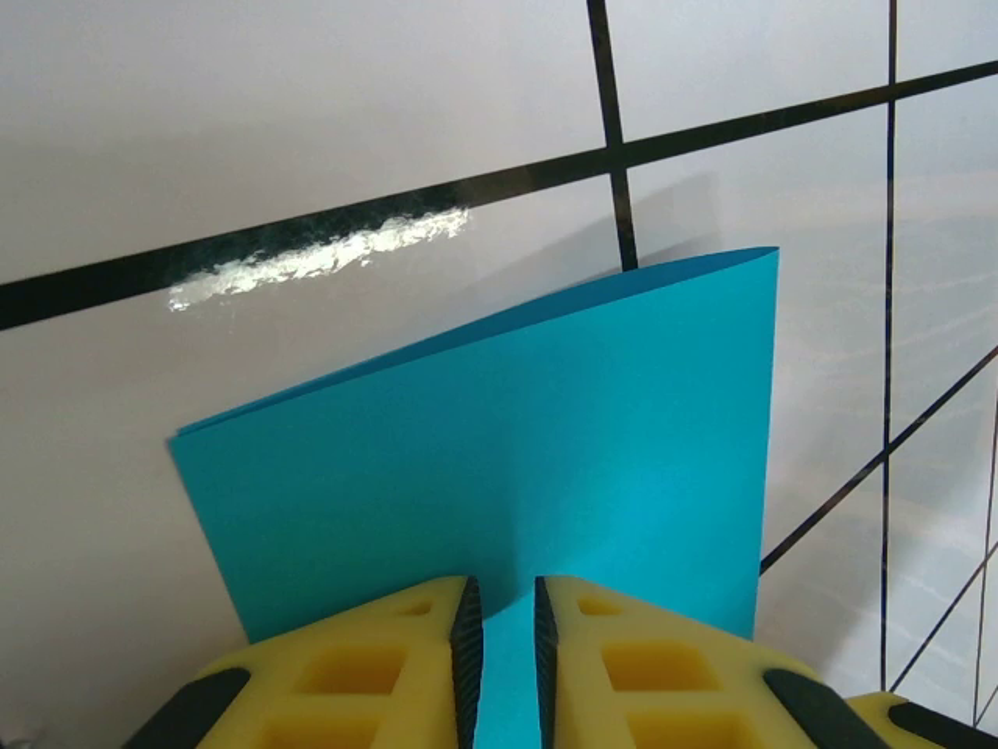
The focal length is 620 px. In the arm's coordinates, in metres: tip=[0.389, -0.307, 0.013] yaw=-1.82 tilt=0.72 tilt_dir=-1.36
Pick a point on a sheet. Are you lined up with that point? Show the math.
Sheet: pixel (515, 422)
Going straight down, the gripper lands at: (502, 601)
Gap right in the picture ≈ 0.001 m
Gap up in the picture ≈ 0.029 m
Picture right, in the arm's axes = (cos(yaw), sin(yaw)) = (cos(-1.82), sin(-1.82)) = (-0.247, -0.969)
Picture up, in the arm's axes = (-sin(yaw), cos(yaw)) = (0.969, -0.247)
Move = gap right × picture right + gap up × picture up = 0.001 × (-0.247, -0.969) + 0.029 × (0.969, -0.247) = (0.028, -0.008) m
New position = tip + move = (0.389, -0.307) + (0.028, -0.008) = (0.417, -0.315) m
Length of the move = √(0.028² + (-0.008)²) = 0.029 m
Lined up (within 0.02 m)? 0.029 ≥ 0.02, so no
